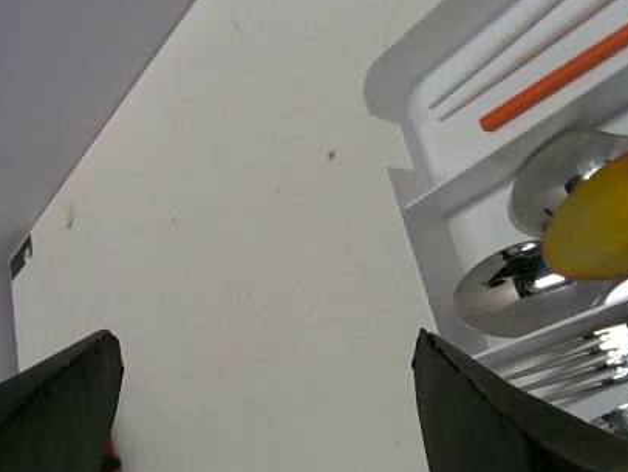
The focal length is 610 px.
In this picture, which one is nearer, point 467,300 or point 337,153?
point 467,300

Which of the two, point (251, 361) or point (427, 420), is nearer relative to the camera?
point (427, 420)

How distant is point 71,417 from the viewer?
0.365 feet

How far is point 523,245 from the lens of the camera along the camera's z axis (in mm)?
256

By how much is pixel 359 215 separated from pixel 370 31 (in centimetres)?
11.2

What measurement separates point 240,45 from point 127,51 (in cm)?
15.6

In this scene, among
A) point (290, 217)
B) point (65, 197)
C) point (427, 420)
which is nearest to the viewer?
point (427, 420)

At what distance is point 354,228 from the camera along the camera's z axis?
37.5 centimetres

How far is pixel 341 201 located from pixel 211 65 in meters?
0.205

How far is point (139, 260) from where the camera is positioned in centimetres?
59.4

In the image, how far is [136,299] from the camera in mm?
594

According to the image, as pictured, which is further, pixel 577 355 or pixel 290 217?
pixel 290 217

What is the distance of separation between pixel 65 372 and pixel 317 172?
1.009 ft

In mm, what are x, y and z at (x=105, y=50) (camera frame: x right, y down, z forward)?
(-196, -174, 573)

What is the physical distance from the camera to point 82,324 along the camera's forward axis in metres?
0.696

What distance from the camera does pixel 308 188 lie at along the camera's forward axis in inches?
16.17

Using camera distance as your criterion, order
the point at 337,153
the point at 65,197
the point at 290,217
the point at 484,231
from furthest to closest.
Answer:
the point at 65,197 > the point at 290,217 > the point at 337,153 > the point at 484,231

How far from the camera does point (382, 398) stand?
0.346 metres

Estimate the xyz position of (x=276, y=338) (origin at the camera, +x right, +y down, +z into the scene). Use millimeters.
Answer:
(-27, 72, 424)

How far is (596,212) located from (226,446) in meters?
0.338

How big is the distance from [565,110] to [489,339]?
108mm

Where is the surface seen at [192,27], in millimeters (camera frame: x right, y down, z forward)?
(-108, -184, 544)

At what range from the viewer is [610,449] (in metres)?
0.078
